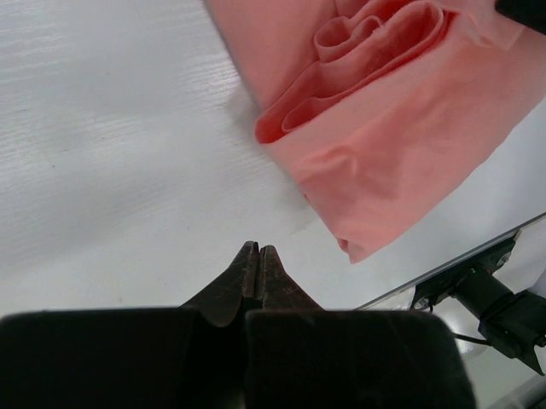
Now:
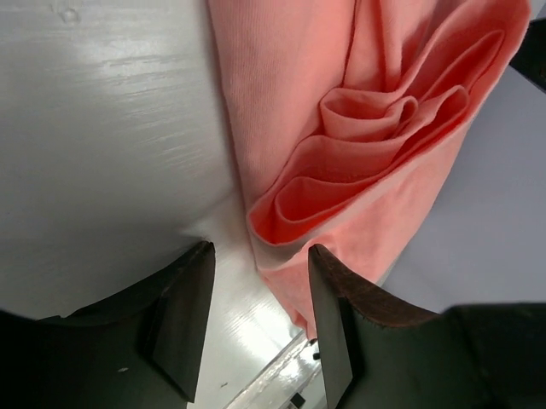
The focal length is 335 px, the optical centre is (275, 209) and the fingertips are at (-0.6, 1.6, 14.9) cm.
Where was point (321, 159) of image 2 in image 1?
[321, 81]
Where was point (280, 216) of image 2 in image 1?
[282, 126]
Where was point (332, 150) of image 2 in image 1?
[323, 72]
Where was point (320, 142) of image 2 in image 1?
[316, 68]
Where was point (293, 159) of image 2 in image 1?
[299, 82]
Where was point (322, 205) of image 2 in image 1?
[312, 116]
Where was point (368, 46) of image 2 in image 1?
out of view
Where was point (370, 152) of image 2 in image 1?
[342, 69]
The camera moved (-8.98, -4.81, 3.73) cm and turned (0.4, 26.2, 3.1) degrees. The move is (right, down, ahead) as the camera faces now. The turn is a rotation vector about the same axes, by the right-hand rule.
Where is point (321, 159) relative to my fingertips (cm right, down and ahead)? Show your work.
Match in image 1: (321, 81)
Lens distortion: small
Without the rotation = (321, 81) rotated by (-0.4, -26.2, -3.1) degrees = (156, 79)
Parallax in x = 156 − 321 = -165 px
Pixels from centre = 156 − 275 = -119 px
Depth = (focal length × move right − pixels from centre × move ahead) ÷ parallax = (335 × (-8.98) − (-119) × 3.73) ÷ (-165) = (-3008.3 − (-443.87)) ÷ (-165) = -2564.43 ÷ (-165) = 15.5 cm
Right of the camera = (x − centre x) × depth ÷ focal length = (321 − 275) × 15.5 ÷ 335 = 2.1 cm
Down from the camera = (y − centre y) × depth ÷ focal length = (159 − 209) × 15.5 ÷ 335 = -2.3 cm
Offset = (right, down, depth) − fingertips = (2.1, -2.3, 15.5) − (-0.6, 1.6, 14.9) = (2.7, -3.9, 0.6) cm
Between the fingers? no
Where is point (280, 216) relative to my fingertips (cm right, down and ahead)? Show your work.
Match in image 1: (282, 126)
Lens distortion: small
Without the rotation = (282, 126) rotated by (-0.4, -26.2, -3.1) degrees = (114, 124)
Parallax in x = 114 − 280 = -166 px
Pixels from centre = 114 − 275 = -161 px
Depth = (focal length × move right − pixels from centre × move ahead) ÷ parallax = (335 × (-8.98) − (-161) × 3.73) ÷ (-166) = (-3008.3 − (-600.53)) ÷ (-166) = -2407.77 ÷ (-166) = 14.5 cm
Right of the camera = (x − centre x) × depth ÷ focal length = (280 − 275) × 14.5 ÷ 335 = 0.2 cm
Down from the camera = (y − centre y) × depth ÷ focal length = (216 − 209) × 14.5 ÷ 335 = 0.3 cm
Offset = (right, down, depth) − fingertips = (0.2, 0.3, 14.5) − (-0.6, 1.6, 14.9) = (0.8, -1.3, -0.4) cm
Between the fingers? maybe
